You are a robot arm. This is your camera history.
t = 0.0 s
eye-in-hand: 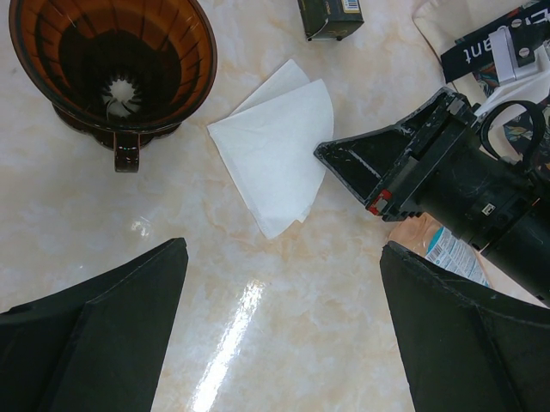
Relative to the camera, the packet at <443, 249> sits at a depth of 34 cm.
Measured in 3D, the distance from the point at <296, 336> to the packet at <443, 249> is 17 cm.
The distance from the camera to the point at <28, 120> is 23 cm.
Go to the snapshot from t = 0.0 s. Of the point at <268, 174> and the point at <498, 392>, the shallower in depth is the point at <498, 392>.
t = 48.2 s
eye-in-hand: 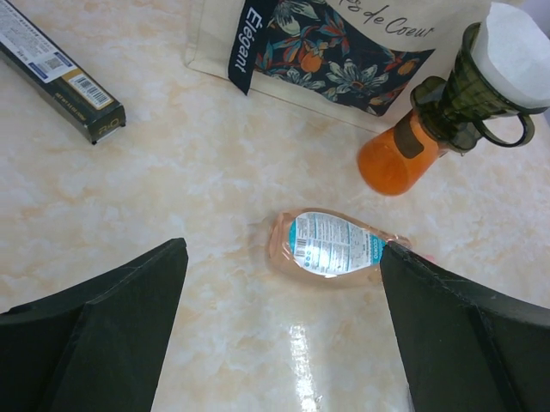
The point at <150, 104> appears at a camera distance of 41 cm.
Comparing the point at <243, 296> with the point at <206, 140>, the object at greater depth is the point at <206, 140>.
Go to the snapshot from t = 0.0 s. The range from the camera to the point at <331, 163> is 29 cm.
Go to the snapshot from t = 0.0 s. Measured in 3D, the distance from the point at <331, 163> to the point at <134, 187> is 16 cm.
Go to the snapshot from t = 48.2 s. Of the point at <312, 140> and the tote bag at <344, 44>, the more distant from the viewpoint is the point at <312, 140>.
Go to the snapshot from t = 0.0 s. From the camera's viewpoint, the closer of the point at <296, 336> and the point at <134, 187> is the point at <134, 187>.
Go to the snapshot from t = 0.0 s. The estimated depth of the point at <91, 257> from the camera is 25 cm.
